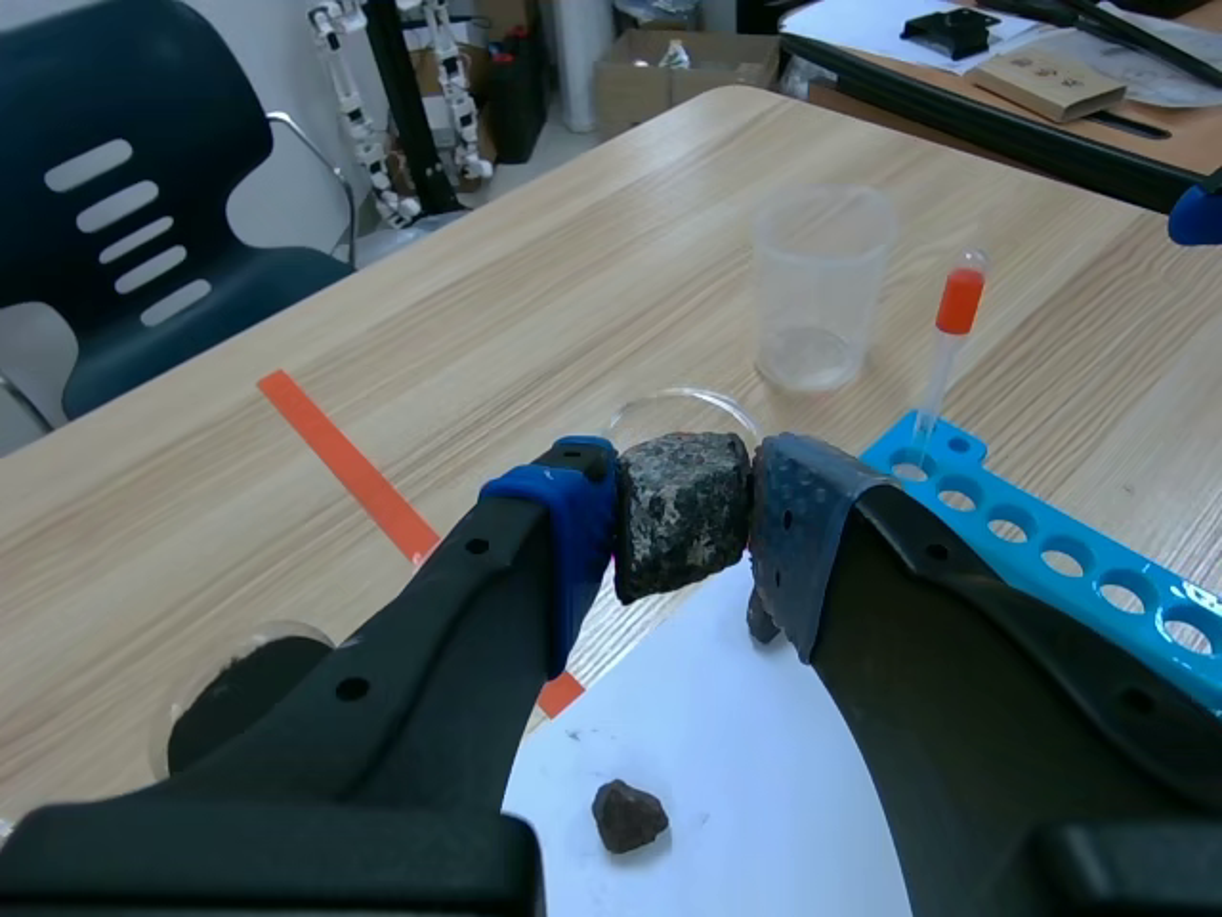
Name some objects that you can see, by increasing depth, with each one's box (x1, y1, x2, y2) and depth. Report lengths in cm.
- test tube with red cap: [913, 250, 987, 464], 26.1 cm
- blue test tube rack: [861, 413, 1222, 714], 28.2 cm
- white paper sheet: [504, 564, 911, 917], 29.9 cm
- clear petri dish: [149, 621, 334, 779], 36.3 cm
- red tape strip: [258, 371, 584, 718], 41.6 cm
- clear plastic cup: [754, 185, 897, 392], 43.9 cm
- clear petri dish: [603, 388, 766, 453], 44.9 cm
- cardboard box: [966, 48, 1127, 122], 64.1 cm
- white paper sheet: [1020, 2, 1222, 109], 65.4 cm
- dark blue chair: [0, 0, 351, 418], 91.2 cm
- cardboard box: [388, 107, 496, 195], 197.1 cm
- cardboard box: [411, 44, 491, 99], 202.3 cm
- cardboard box: [594, 29, 779, 138], 209.9 cm

